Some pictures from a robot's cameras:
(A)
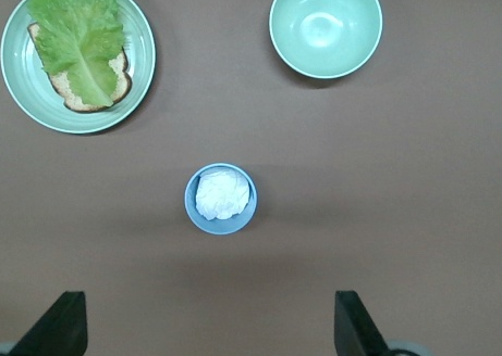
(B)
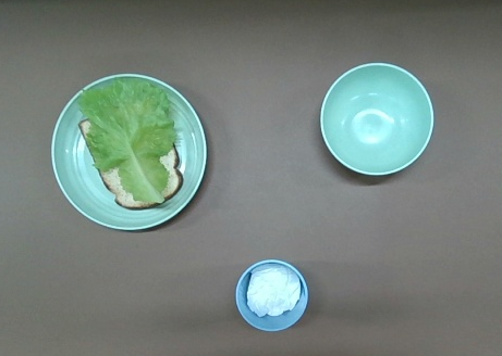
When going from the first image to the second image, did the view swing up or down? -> up
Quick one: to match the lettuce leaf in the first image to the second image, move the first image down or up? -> down
